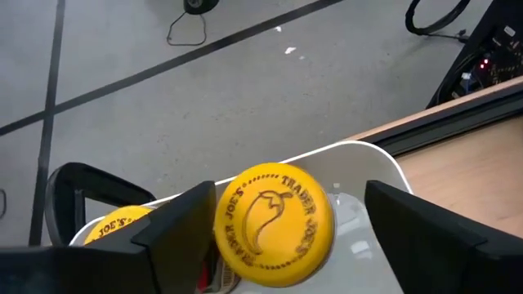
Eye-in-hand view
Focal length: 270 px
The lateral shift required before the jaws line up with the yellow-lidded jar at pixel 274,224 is 0.6 cm to the left.
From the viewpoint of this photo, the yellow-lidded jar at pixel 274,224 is 10.2 cm away.
